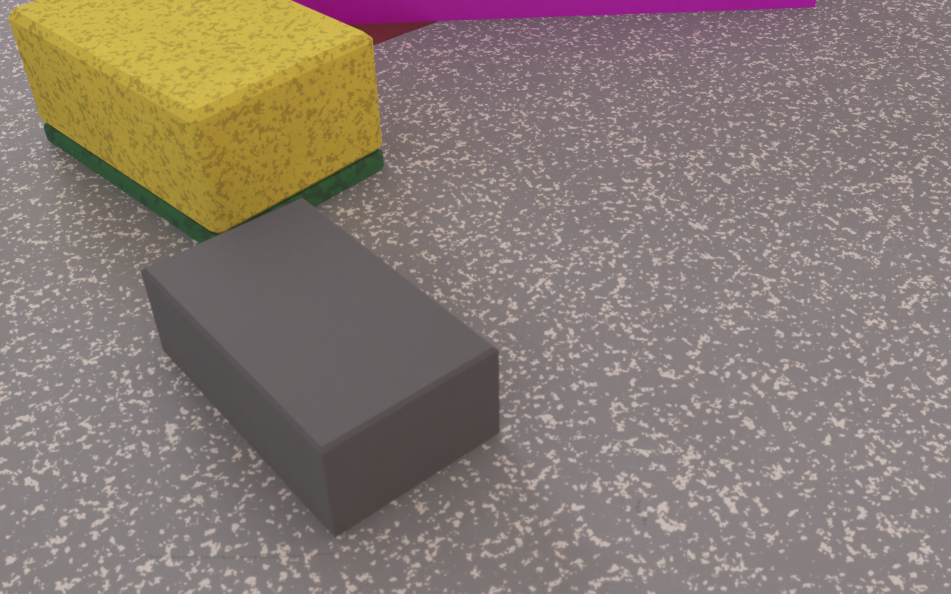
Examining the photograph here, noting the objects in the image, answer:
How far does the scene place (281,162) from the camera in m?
0.260

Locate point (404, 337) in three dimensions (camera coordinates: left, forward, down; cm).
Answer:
(1.3, 20.0, 0.8)

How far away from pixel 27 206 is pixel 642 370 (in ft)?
0.551

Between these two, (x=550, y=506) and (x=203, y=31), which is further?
(x=203, y=31)

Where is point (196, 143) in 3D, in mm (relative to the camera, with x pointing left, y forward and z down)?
(63, 240, -35)

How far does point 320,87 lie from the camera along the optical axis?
0.259 metres

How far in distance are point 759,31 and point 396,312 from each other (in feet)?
0.666

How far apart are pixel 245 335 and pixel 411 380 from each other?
0.114ft

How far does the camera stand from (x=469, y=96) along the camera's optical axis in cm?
32.1

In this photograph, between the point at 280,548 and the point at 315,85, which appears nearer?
the point at 280,548

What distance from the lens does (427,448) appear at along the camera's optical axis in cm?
19.9

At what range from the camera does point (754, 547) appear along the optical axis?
0.191 meters

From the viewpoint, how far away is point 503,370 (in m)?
0.228

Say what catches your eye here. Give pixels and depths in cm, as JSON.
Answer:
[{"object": "box", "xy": [325, 360], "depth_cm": 19.6}]

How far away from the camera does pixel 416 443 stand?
0.196 metres

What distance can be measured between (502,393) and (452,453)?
2.2cm

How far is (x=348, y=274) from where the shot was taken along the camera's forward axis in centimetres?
21.6
